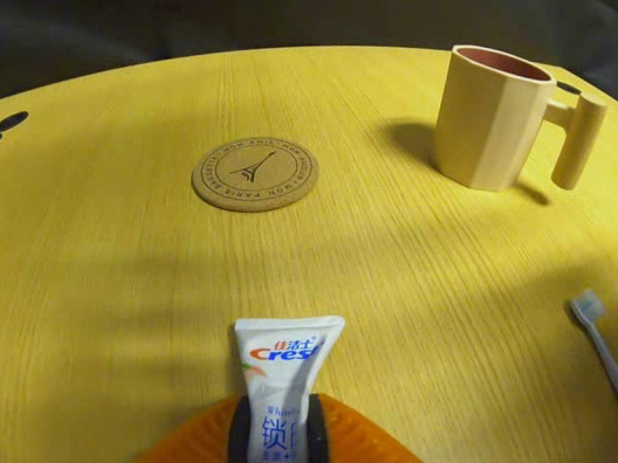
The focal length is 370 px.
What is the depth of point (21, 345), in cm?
16.4
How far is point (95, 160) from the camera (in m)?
0.29
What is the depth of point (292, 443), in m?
0.12
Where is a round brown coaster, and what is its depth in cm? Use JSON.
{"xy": [255, 173], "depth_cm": 27.1}
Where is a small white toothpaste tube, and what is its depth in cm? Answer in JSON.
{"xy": [281, 343], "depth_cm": 15.9}
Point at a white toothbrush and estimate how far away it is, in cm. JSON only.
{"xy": [589, 308], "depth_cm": 16.5}
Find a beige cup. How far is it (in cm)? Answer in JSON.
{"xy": [500, 85], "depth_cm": 18.9}
